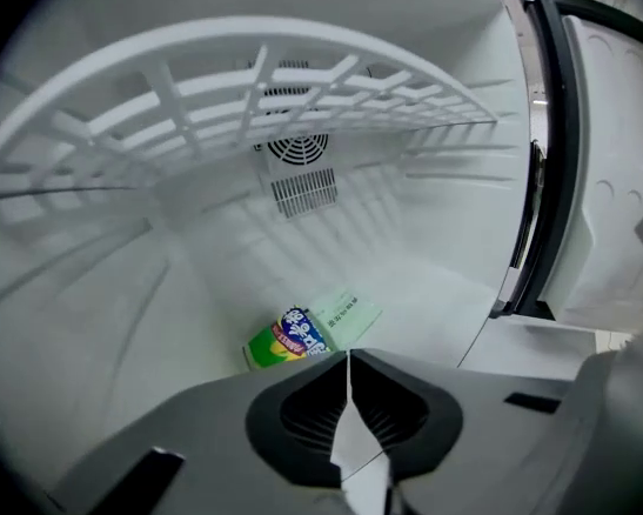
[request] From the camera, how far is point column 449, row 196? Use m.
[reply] The camera is 0.218 meters from point column 449, row 196.
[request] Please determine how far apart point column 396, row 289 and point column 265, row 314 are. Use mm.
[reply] roughly 197 millimeters
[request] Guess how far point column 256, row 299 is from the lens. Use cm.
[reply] Maybe 21.2 centimeters.
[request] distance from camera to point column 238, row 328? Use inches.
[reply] Roughly 8.0 inches.
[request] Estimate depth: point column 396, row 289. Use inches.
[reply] Looks like 10.2 inches.
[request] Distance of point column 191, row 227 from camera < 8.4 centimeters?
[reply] No.
